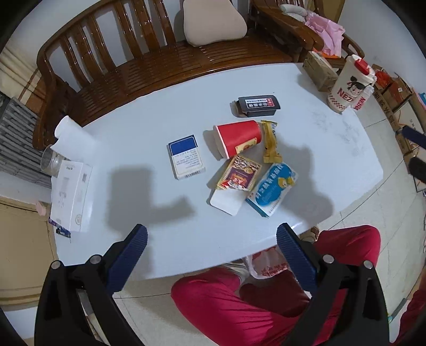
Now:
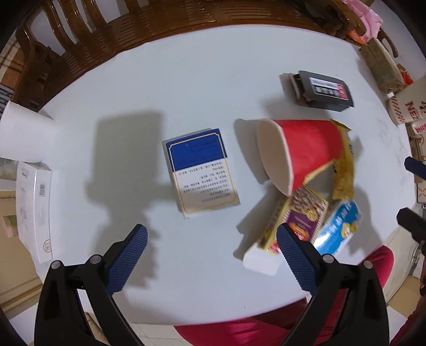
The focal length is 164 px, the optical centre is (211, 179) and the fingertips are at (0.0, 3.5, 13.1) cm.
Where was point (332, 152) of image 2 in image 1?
[252, 134]
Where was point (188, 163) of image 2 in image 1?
[179, 151]
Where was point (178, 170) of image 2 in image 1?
[174, 155]
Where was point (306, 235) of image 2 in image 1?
[244, 180]
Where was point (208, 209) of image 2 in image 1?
[189, 172]
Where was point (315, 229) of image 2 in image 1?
[251, 178]
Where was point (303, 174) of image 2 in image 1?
[233, 148]
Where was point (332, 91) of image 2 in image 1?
[262, 103]
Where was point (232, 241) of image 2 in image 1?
[204, 192]
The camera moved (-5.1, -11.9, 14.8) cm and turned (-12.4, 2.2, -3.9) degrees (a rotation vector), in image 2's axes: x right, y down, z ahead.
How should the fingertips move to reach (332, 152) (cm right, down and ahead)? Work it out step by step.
Same point in image 1: (252, 134)
Lens distortion: too large to triangulate
Estimated depth ≈ 13.6 cm
Right of the camera ≈ 12.8 cm
Down from the camera ≈ -2.8 cm
Offset = (right, down, depth) - fingertips = (12.8, -2.8, 13.6) - (0.0, 3.5, 13.1) = (12.8, -6.3, 0.5) cm
Would closing now pinch that exact spot? no
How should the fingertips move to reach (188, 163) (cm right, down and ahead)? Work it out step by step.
Same point in image 1: (179, 151)
Lens distortion: small
With the camera's turn undone = (179, 151) rotated by (12.4, -2.2, 3.9) degrees = (173, 109)
Parallax in y = 109 - 163 = -54 px
Pixels from centre = 109 - 179 = -70 px
Depth = (focal length · move down - pixels from centre · move ahead) / parallax = (164 · (-11.9) - (-70) · 14.8) / (-54) = (-1951.6 - (-1036)) / (-54) = -915.6 / (-54) = 17.0 cm
Right of the camera = (x - centre x) · depth / focal length = (188 - 211) · 17.0 / 164 = -2.4 cm
Down from the camera = (y - centre y) · depth / focal length = (163 - 179) · 17.0 / 164 = -1.7 cm
Offset = (right, down, depth) - fingertips = (-2.4, -1.7, 17.0) - (0.0, 3.5, 13.1) = (-2.4, -5.2, 3.9) cm
Would closing now pinch that exact spot? no
